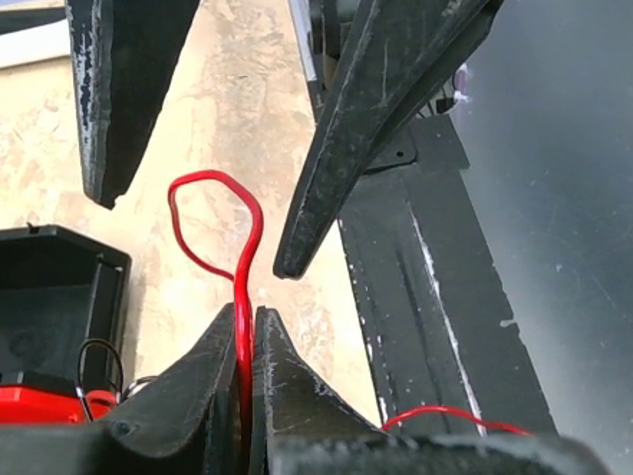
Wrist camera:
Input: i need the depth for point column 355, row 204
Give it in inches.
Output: Somewhere near 19.2 inches.
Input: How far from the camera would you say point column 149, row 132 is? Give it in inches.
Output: Close to 5.1 inches.
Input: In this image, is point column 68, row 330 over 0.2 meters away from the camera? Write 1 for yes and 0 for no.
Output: 1
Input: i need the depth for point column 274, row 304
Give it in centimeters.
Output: Point column 274, row 304 sits about 44.5 centimeters away.
